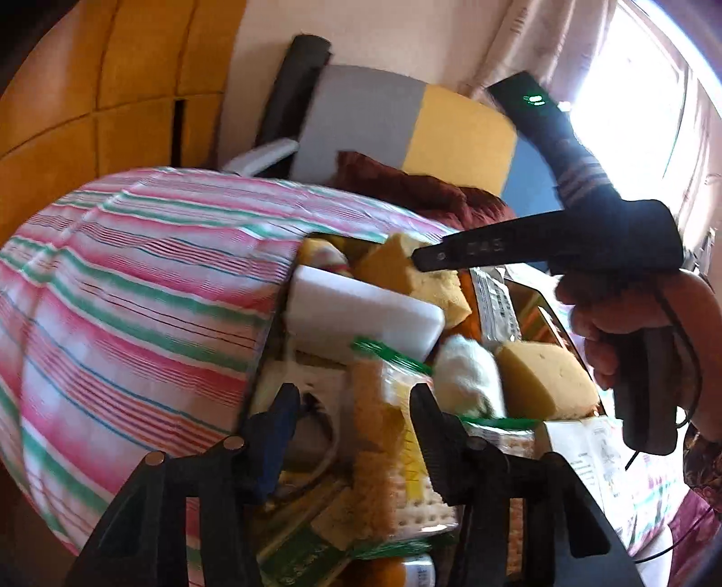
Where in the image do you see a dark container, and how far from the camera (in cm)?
(554, 319), 23.1 cm

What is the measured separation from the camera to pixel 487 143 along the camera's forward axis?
2.484ft

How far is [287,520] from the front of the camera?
0.282 ft

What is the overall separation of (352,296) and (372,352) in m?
0.041

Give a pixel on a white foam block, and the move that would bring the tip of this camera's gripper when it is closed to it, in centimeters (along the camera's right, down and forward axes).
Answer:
[361,312], offset (0.4, -3.7, 2.7)

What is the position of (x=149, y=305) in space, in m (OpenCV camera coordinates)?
(-0.177, -0.009, 0.190)

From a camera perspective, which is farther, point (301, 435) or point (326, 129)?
point (326, 129)

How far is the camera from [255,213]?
0.337 metres

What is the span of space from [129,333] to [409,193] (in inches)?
26.95

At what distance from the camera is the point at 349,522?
0.088 meters

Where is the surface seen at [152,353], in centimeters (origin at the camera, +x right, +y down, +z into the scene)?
(-14.8, 2.8, 16.2)

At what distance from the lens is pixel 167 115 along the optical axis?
611mm

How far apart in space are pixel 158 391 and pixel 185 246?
0.573 ft

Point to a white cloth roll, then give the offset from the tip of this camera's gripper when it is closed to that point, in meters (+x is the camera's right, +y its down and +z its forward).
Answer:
(469, 375), offset (0.067, 0.000, 0.019)

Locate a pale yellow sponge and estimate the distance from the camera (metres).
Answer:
[546, 379], 0.152 metres

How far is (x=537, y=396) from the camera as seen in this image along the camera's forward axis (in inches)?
5.78

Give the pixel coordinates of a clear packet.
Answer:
(397, 443)

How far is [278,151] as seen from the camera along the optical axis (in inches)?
27.46

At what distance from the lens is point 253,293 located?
0.231m

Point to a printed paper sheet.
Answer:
[596, 447]

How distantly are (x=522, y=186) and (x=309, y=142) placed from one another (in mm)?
787

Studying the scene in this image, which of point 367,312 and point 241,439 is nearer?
point 241,439

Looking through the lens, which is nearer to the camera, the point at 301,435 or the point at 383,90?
the point at 301,435
